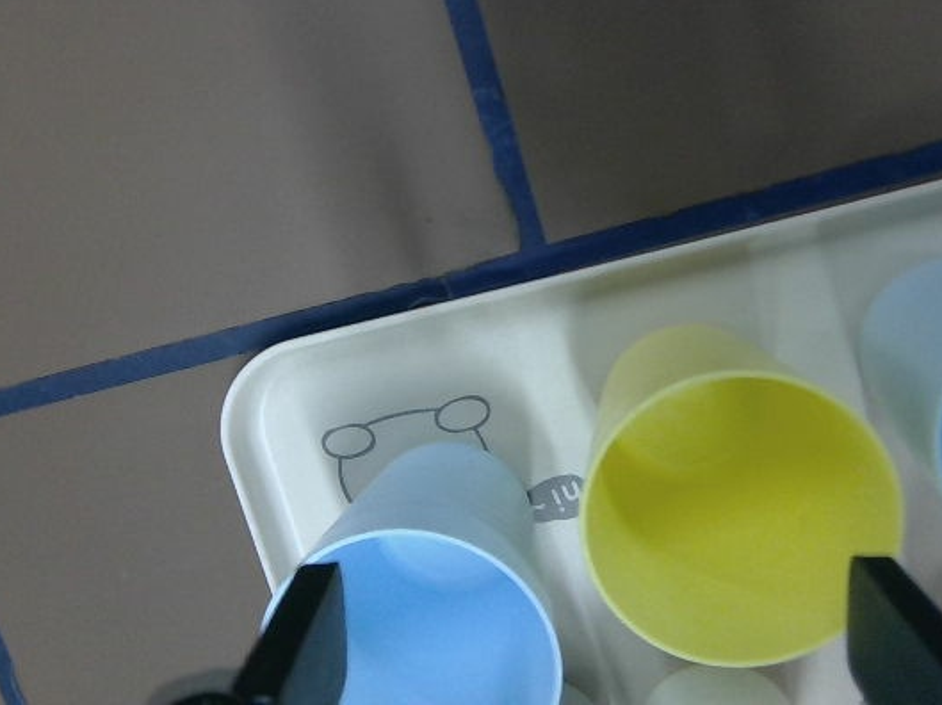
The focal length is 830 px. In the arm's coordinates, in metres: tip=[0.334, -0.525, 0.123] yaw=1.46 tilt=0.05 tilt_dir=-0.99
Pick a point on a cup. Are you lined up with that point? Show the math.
Cup: pixel (738, 486)
Where the gripper would land: (581, 400)
Offset right in the image: about 0.048 m
Offset up in the image: about -0.021 m
Image right, in the arm's axes = (cos(yaw), sin(yaw)) = (cos(1.46), sin(1.46)) = (0.111, 0.994)
Image up, in the arm's axes = (-sin(yaw), cos(yaw)) = (-0.994, 0.111)
Move = offset right * image right + offset up * image up = 0.048 * (0.111, 0.994) + (-0.021) * (-0.994, 0.111) = (0.026, 0.045) m
Target = tip + move = (0.334, -0.525) + (0.026, 0.045) = (0.360, -0.480) m
Distance to move = sqrt(0.026^2 + 0.045^2) = 0.052 m
Lined up (within 0.02 m)? 0.052 >= 0.02, so no
